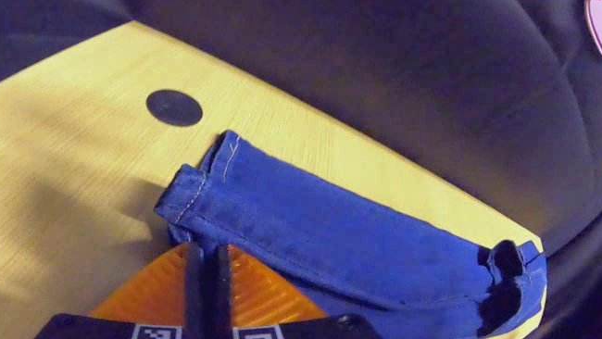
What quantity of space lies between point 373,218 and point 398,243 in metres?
0.042

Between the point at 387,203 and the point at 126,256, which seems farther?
the point at 387,203

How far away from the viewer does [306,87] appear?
1.119 feet

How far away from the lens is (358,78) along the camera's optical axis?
1.010 feet

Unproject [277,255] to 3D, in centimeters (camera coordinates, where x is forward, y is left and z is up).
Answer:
(20.2, 1.3, -6.8)

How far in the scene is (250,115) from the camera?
298 mm

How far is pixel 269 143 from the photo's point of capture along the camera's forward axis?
0.948 feet

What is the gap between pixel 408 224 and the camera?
0.304 meters

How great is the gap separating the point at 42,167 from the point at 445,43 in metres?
0.358

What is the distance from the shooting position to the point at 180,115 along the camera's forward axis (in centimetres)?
24.6

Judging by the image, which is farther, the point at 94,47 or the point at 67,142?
the point at 94,47

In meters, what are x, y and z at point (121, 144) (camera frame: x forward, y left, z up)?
(0.195, 0.135, 0.018)

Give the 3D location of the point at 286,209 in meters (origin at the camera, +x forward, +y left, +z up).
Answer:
(0.232, 0.010, -0.036)

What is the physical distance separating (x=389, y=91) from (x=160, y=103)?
24.3 centimetres

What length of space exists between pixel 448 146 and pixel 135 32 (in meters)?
0.444

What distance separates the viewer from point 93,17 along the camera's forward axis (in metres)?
0.235

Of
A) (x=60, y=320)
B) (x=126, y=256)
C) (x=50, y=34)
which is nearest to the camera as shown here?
(x=60, y=320)

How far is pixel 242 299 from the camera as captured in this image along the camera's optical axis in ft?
0.323

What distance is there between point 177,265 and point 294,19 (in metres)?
0.255

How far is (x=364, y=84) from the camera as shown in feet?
1.031

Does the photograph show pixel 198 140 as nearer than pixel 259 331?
No

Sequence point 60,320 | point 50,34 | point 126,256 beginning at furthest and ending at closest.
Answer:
1. point 50,34
2. point 126,256
3. point 60,320

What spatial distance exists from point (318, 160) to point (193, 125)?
13.6cm
